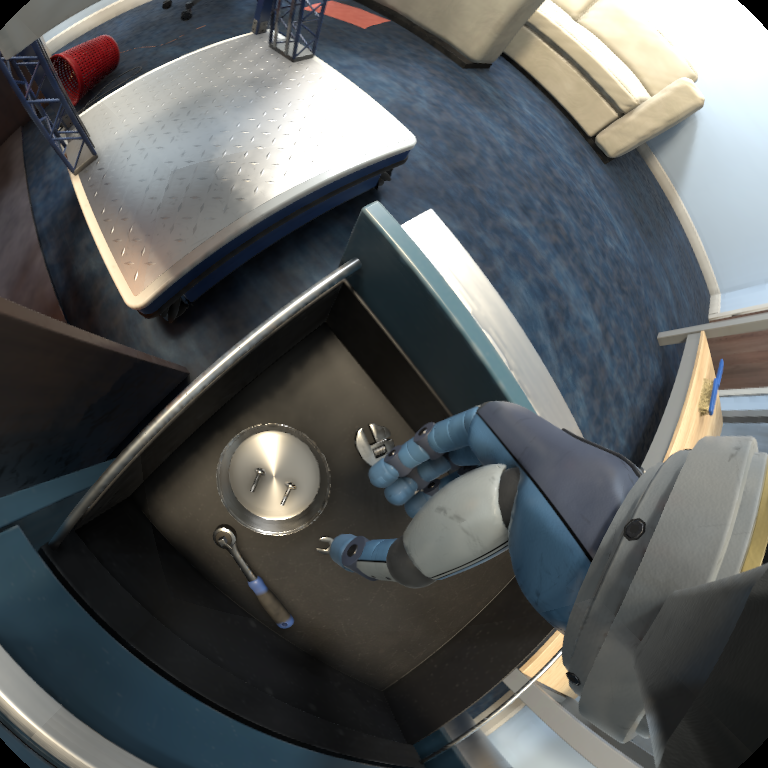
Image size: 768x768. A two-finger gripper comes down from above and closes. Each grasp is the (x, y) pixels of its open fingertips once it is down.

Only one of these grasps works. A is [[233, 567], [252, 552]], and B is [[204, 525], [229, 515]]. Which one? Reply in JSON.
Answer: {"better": "A", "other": "slips"}

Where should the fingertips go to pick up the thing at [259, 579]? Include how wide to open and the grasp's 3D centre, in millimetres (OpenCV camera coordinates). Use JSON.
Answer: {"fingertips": [[233, 567], [255, 556]], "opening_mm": 43, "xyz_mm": [-206, 263, 380]}

